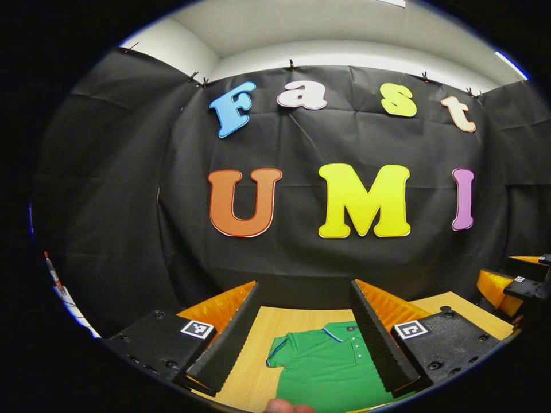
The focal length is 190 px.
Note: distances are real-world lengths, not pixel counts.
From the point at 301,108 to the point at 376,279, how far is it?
2.735 ft

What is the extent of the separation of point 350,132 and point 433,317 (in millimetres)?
710

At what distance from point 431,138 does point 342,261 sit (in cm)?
68.9

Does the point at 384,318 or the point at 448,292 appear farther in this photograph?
the point at 448,292

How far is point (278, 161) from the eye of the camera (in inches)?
26.66

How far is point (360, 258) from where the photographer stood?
55.5 cm

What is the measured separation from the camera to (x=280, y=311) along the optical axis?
570 mm

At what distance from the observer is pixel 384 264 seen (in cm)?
53.3

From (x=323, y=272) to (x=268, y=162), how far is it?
50.4 cm

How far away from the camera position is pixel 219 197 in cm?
71.0

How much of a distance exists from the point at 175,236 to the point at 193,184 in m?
0.256

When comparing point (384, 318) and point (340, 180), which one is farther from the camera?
point (340, 180)

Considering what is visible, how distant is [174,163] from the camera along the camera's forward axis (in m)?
0.730

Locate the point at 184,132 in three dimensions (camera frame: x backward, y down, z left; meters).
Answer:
(-0.763, -0.406, 0.470)

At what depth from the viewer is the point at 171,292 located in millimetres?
653

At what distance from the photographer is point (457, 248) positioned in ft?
1.465

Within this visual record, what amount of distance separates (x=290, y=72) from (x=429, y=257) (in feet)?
3.858

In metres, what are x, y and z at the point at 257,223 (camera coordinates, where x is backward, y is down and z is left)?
(-0.664, 0.072, 0.067)

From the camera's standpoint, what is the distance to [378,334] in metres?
0.061

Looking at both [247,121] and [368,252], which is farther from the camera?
[247,121]

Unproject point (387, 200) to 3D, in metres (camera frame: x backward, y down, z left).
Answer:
(-0.543, -0.025, -0.379)
